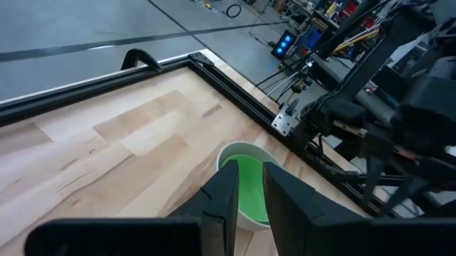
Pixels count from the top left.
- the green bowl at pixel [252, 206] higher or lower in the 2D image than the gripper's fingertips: lower
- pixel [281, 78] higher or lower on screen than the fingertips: higher
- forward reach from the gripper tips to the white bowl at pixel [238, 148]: 273 millimetres
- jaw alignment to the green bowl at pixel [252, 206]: 28 millimetres right; 205 millimetres down
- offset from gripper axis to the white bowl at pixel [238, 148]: 3 millimetres right; 112 millimetres down
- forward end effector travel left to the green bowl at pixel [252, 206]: 234 millimetres
